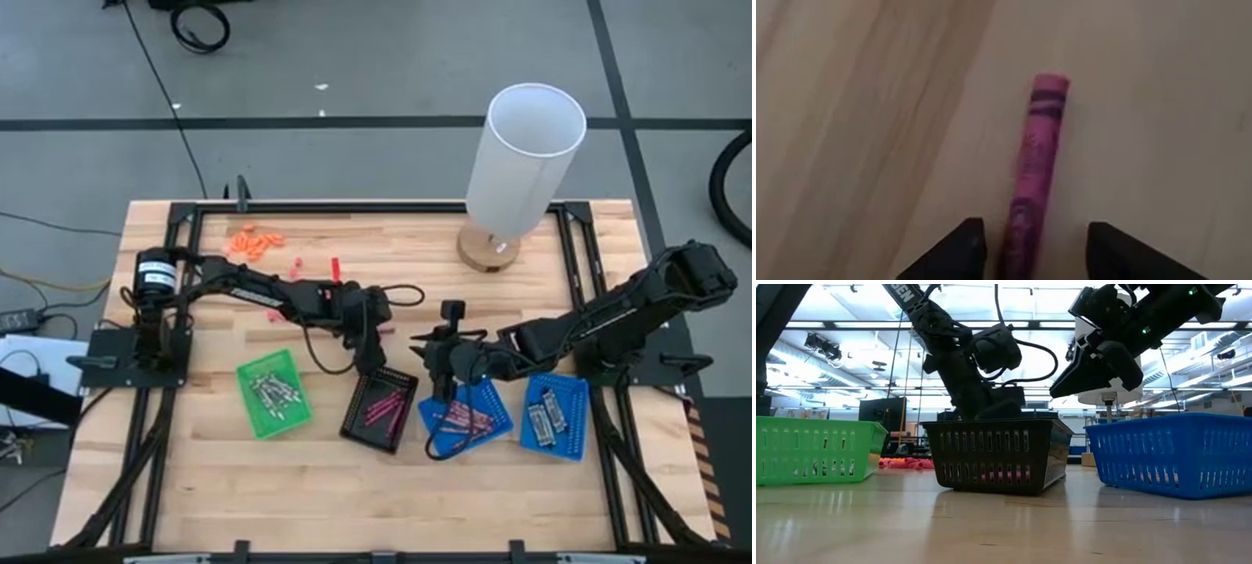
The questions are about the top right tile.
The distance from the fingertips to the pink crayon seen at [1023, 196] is 1.3cm.
